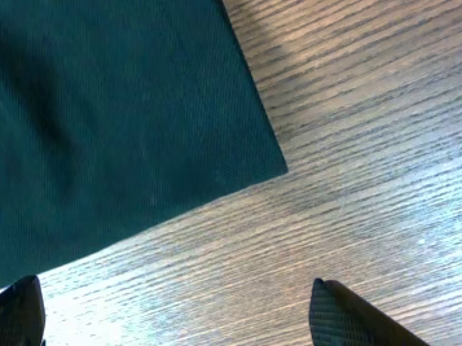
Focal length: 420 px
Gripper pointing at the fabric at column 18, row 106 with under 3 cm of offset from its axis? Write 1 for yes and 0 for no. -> 0
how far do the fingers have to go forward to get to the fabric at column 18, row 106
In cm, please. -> 6.9 cm
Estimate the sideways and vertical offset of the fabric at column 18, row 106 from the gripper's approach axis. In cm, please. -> 6.0 cm to the left and 2.1 cm up
